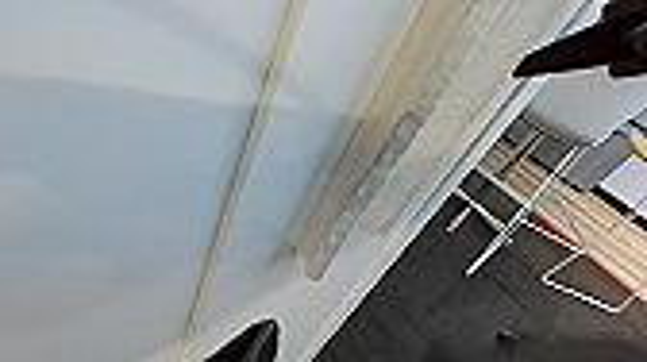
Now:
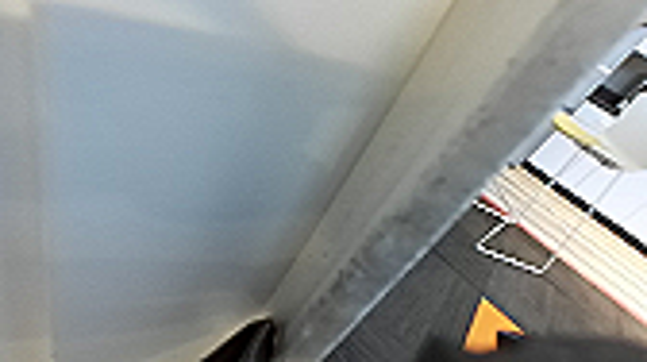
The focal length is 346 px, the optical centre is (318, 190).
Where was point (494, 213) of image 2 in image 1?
[564, 244]
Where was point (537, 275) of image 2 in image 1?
[611, 314]
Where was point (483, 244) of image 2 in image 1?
[551, 277]
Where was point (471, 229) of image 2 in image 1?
[537, 260]
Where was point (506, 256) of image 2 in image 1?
[575, 290]
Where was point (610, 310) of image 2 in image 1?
out of view
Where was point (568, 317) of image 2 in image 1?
out of view
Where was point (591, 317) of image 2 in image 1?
out of view
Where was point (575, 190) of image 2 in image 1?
out of view
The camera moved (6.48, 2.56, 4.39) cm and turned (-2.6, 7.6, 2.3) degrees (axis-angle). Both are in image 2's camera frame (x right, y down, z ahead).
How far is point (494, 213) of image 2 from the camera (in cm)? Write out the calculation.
In image 1: (564, 244)
Lens distortion: small
Without the rotation = (564, 244) rotated by (2.6, -7.6, -2.3) degrees = (501, 216)
Shift in x = 501 - 494 = 7 px, too small to triangulate
Depth ~ 249.5 cm
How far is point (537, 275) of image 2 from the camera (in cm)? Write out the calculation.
In image 1: (611, 314)
Lens distortion: small
Without the rotation = (611, 314) rotated by (2.6, -7.6, -2.3) degrees = (540, 276)
Shift in x = 540 - 537 = 3 px, too small to triangulate
Depth ~ 212.7 cm
